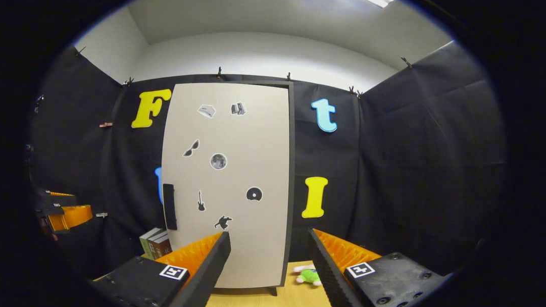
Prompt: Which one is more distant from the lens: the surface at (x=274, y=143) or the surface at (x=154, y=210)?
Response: The surface at (x=154, y=210).

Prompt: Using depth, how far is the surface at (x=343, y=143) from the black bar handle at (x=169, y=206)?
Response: Approximately 1137 mm.

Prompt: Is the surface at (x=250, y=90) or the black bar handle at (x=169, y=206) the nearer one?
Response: The black bar handle at (x=169, y=206).

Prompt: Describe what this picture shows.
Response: A wide-angle view past a gripper's two jaws shows a pale door panel with black-and-white stickers, surrounded by black cloth with yellow and blue letters on it, and a few items on a wooden surface below.

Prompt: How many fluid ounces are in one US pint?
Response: 16 fluid ounces

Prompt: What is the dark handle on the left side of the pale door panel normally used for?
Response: Pulling the door open or closed

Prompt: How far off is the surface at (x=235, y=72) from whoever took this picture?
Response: Approximately 1044 mm.

